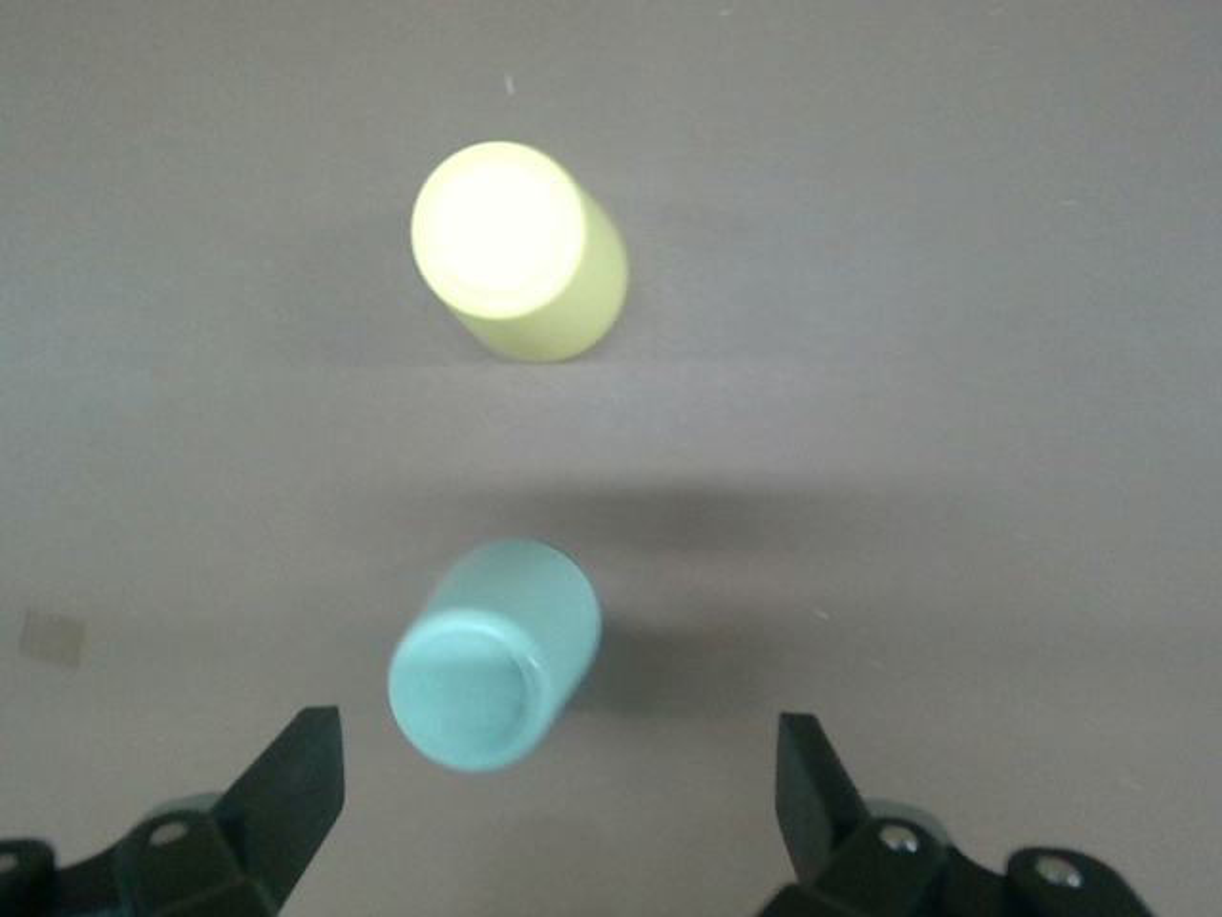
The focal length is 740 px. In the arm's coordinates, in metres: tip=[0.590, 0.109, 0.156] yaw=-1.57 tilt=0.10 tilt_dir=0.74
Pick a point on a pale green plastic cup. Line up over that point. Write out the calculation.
Pale green plastic cup: pixel (499, 648)
Going straight down, the gripper lands at: (612, 580)
Gap right in the image ≈ -0.033 m
Gap up in the image ≈ -0.005 m
Image right, in the arm's axes = (cos(yaw), sin(yaw)) = (cos(-1.57), sin(-1.57)) = (0.001, -1.000)
Image up, in the arm's axes = (-sin(yaw), cos(yaw)) = (1.000, 0.001)
Move = gap right × image right + gap up × image up = -0.033 × (0.001, -1.000) + (-0.005) × (1.000, 0.001) = (-0.005, 0.033) m
Goal = tip + move = (0.590, 0.109) + (-0.005, 0.033) = (0.585, 0.142) m
Distance to move = √((-0.005)² + 0.033²) = 0.033 m
Lined up before the move (within 0.02 m)? 0.033 ≥ 0.02, so no
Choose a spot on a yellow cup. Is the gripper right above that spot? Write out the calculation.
Yellow cup: pixel (516, 247)
Going straight down, the gripper lands at: (612, 580)
Gap right in the image ≈ -0.023 m
Gap up in the image ≈ 0.125 m
Image right, in the arm's axes = (cos(yaw), sin(yaw)) = (cos(-1.57), sin(-1.57)) = (0.001, -1.000)
Image up, in the arm's axes = (-sin(yaw), cos(yaw)) = (1.000, 0.001)
Move = gap right × image right + gap up × image up = -0.023 × (0.001, -1.000) + 0.125 × (1.000, 0.001) = (0.125, 0.023) m
Goal = tip + move = (0.590, 0.109) + (0.125, 0.023) = (0.715, 0.132) m
Distance to move = √(0.125² + 0.023²) = 0.127 m
Lined up (within 0.02 m)? 0.127 ≥ 0.02, so no
